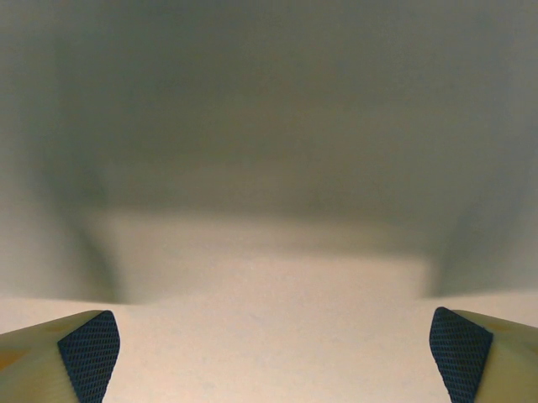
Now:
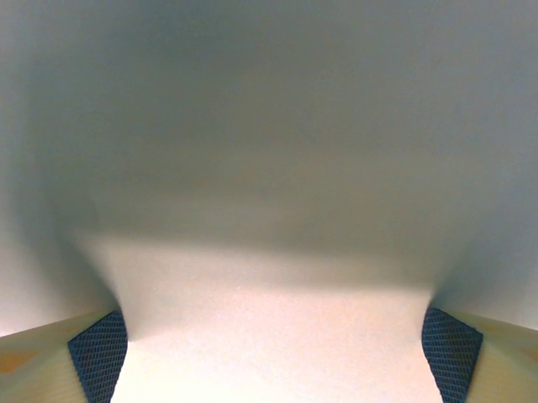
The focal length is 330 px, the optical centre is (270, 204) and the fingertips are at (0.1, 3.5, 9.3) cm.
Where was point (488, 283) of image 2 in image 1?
[484, 250]
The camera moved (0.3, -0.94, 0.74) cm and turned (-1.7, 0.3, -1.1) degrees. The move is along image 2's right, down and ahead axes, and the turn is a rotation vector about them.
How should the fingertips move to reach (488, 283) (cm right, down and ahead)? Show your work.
Match in image 1: (484, 250)
Lens distortion: small
With the camera's turn undone = (484, 250) rotated by (1.7, -0.3, 1.1) degrees = (480, 244)
Parallax in y = 244 − 283 = -39 px
Pixels from centre = 244 − 204 = 40 px
Depth = (focal length × move down − pixels from centre × move ahead) ÷ parallax = (330 × (-0.94) − 40 × 0.74) ÷ (-39) = (-310.2 − 29.6) ÷ (-39) = -339.8 ÷ (-39) = 8.7 cm
Right of the camera = (x − centre x) × depth ÷ focal length = (488 − 270) × 8.7 ÷ 330 = 5.7 cm
Down from the camera = (y − centre y) × depth ÷ focal length = (283 − 204) × 8.7 ÷ 330 = 2.1 cm
From the fingertips = (right, down, depth) − fingertips = (5.7, 2.1, 8.7) − (0.1, 3.5, 9.3) = (5.6, -1.4, -0.6) cm
Would the fingertips close on that exact spot? no
